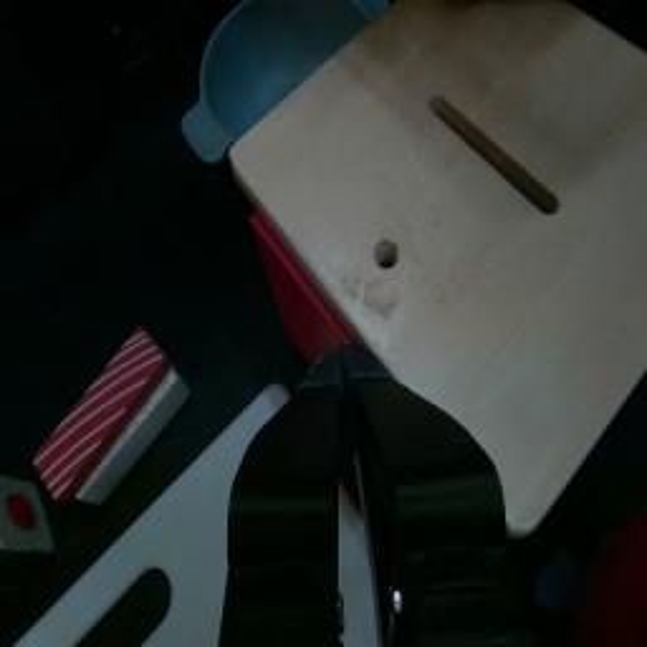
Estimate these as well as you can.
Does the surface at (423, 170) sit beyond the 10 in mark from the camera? no
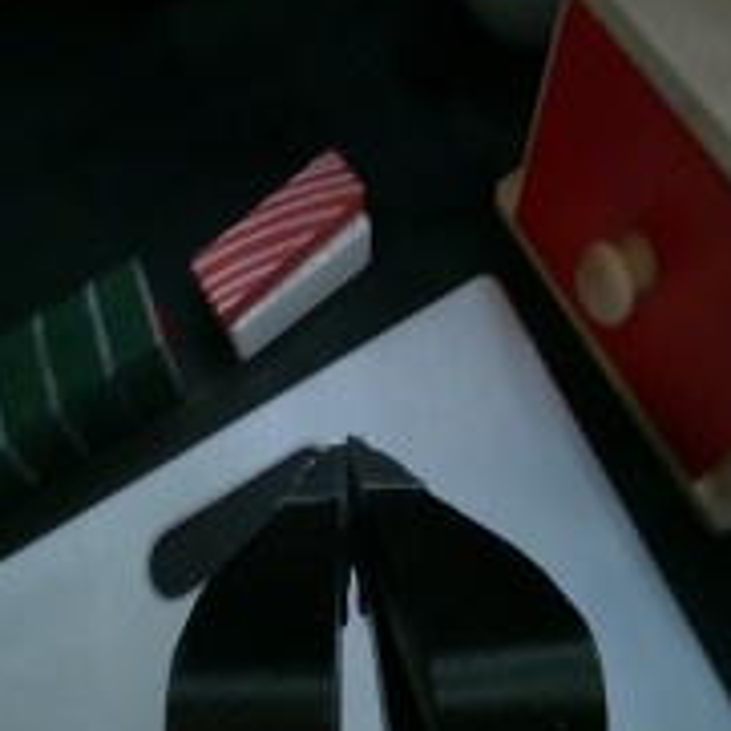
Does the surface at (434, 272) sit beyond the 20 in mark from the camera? no
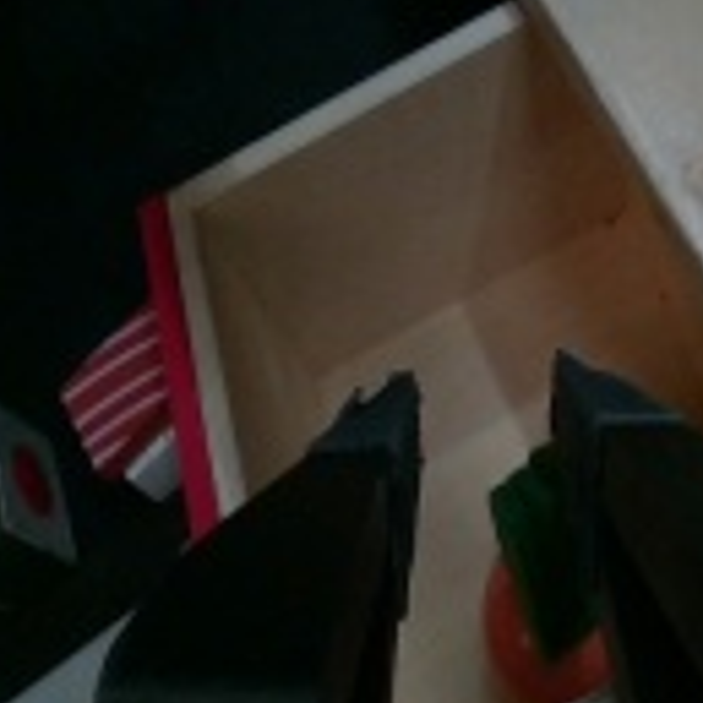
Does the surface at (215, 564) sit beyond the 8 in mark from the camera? no
